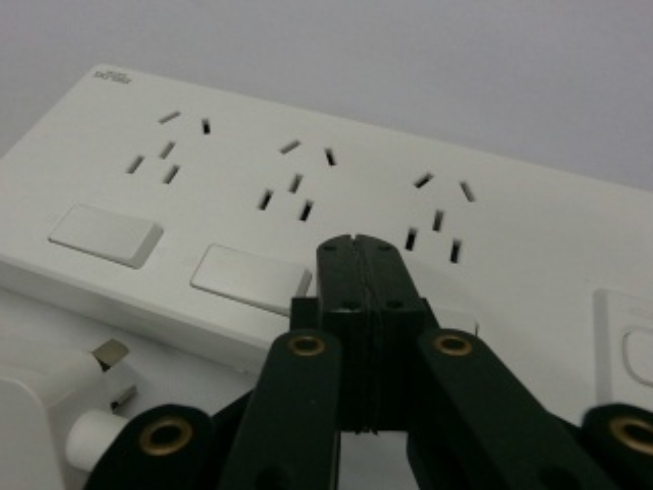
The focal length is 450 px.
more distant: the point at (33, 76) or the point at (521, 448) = point at (33, 76)
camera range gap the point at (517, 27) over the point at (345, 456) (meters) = 0.12
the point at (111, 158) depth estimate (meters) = 0.14
